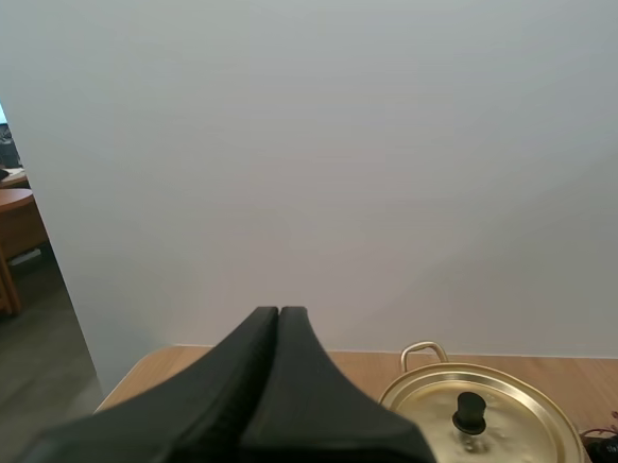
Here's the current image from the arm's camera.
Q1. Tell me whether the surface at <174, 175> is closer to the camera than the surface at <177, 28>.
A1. No

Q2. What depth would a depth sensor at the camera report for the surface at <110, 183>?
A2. It's 55.5cm away.

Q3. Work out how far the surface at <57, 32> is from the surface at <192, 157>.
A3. Roughly 20.7cm in a straight line.

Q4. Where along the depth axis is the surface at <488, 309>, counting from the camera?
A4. Looks like 53.3cm.

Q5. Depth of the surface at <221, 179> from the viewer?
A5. It's 52.7cm away.

